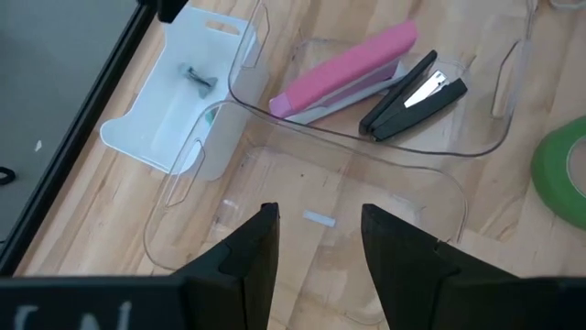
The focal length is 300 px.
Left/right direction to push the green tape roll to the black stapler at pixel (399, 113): left.
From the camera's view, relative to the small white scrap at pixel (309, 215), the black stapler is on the right.
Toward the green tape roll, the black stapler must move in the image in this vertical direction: down.
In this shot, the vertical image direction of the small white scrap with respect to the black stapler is down.
